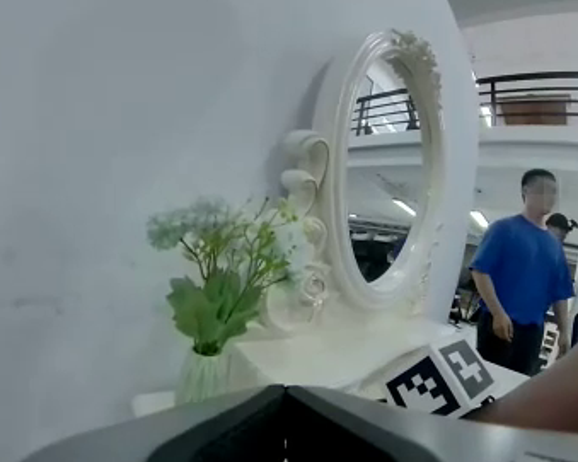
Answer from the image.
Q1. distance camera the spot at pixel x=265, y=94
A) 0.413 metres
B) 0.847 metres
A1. A)

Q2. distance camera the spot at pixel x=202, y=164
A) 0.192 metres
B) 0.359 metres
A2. B)

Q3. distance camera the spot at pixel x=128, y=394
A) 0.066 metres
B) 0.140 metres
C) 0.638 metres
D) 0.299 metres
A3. D)

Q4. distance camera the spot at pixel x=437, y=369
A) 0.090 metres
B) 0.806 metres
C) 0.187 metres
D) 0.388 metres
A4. C)

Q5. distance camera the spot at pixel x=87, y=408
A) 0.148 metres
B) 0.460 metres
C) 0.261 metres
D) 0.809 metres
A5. C)

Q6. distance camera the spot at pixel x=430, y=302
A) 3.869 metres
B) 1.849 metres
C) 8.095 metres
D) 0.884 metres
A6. D)

